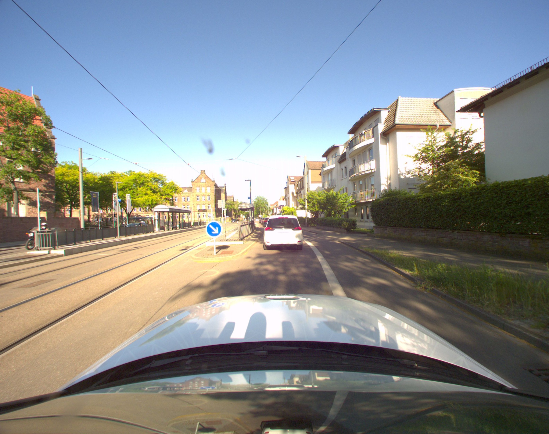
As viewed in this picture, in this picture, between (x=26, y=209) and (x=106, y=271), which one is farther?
(x=26, y=209)

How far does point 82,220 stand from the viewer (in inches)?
1000

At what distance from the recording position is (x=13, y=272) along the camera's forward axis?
7166mm

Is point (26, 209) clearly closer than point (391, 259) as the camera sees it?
No

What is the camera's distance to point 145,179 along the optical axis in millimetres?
44393

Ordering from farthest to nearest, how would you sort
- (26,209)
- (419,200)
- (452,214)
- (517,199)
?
(26,209), (419,200), (452,214), (517,199)

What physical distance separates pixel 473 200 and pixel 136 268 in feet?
37.6

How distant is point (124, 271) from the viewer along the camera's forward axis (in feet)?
20.9

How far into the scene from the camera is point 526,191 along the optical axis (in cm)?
555

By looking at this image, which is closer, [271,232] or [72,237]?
[271,232]

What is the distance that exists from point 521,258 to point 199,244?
1368cm

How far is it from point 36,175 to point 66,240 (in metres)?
19.8

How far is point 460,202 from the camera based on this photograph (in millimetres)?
7281

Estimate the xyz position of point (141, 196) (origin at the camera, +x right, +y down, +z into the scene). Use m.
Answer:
(-31.12, -4.25, 46.60)

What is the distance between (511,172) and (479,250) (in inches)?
249

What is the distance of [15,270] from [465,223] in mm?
15840

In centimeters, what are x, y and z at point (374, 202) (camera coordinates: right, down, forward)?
(592, -79, 1267)

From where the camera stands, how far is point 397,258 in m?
6.45

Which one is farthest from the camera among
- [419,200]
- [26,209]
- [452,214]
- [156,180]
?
[156,180]

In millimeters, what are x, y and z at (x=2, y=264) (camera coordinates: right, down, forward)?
(-10145, 1789, 7561)

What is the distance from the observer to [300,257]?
7.84m

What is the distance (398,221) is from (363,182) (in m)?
12.0

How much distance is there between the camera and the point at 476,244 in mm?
6909
